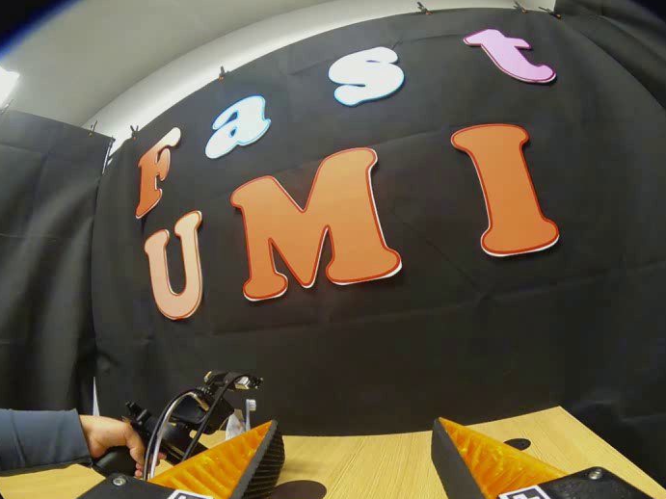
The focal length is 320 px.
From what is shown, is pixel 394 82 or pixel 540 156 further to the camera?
pixel 394 82

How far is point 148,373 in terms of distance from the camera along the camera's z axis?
0.770 m

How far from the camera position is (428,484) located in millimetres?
293

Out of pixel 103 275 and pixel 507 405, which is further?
pixel 103 275

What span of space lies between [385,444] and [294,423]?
0.221 metres

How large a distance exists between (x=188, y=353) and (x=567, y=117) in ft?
3.575

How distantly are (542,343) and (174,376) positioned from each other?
90.7 cm

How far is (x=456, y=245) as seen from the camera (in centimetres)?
49.2

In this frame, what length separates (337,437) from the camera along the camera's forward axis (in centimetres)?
54.2

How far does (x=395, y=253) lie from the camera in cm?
53.0

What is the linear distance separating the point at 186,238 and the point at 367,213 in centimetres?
49.9

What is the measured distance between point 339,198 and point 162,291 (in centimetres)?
59.3

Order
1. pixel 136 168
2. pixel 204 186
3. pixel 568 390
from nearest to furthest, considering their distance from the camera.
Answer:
1. pixel 568 390
2. pixel 204 186
3. pixel 136 168

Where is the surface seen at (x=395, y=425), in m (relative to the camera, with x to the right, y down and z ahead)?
(0.119, 0.385, 0.503)

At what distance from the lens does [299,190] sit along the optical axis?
633mm

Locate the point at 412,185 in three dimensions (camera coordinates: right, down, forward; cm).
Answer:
(14.0, -13.5, 53.9)

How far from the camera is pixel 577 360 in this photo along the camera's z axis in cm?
38.5

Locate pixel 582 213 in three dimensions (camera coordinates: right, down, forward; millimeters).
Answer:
(426, -93, 406)

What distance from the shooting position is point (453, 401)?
46.9cm

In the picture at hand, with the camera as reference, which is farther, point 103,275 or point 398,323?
point 103,275

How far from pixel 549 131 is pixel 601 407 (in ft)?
2.018

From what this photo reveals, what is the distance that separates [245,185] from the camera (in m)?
0.701

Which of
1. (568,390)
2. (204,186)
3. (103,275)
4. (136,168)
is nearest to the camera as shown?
(568,390)
